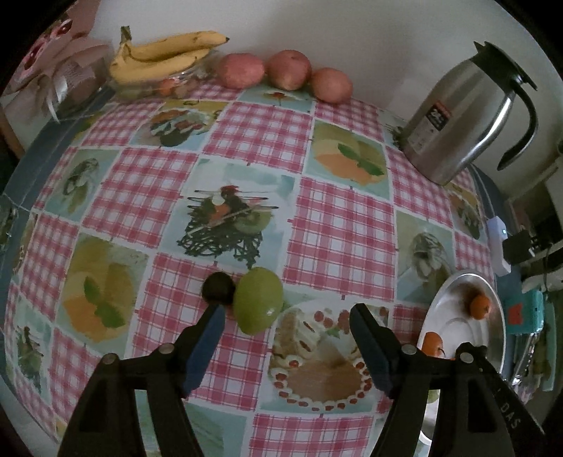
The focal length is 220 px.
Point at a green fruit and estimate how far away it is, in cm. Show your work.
Location: (259, 294)
Opposite edges: (257, 266), (257, 333)
Apparent size = 333 − 266 = 67 px
Physical size ≈ 5.2 cm
Distance from the camera = focal length × physical size ÷ apparent size = 220 × 5.2 ÷ 67 = 17.1 cm
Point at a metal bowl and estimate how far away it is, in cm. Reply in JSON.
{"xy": [462, 286], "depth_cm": 21.5}
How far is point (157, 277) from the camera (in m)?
0.177
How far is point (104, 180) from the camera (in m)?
0.197
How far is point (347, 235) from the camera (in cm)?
22.4
